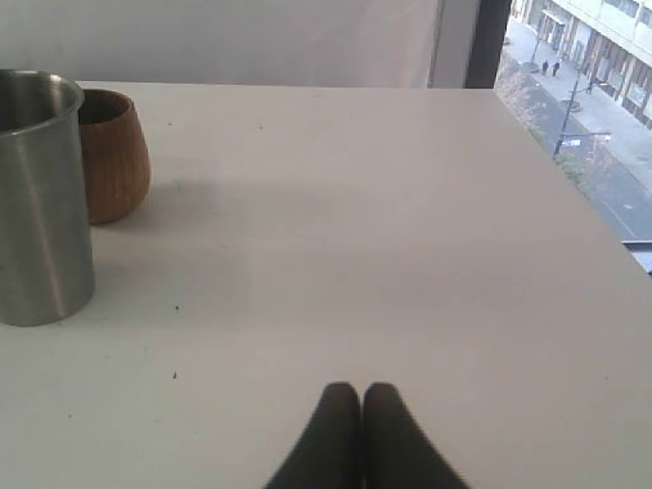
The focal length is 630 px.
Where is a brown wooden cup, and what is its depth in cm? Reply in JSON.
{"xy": [113, 148], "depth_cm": 45.1}
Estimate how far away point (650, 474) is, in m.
0.335
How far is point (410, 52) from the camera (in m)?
0.852
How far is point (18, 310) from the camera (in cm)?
38.2
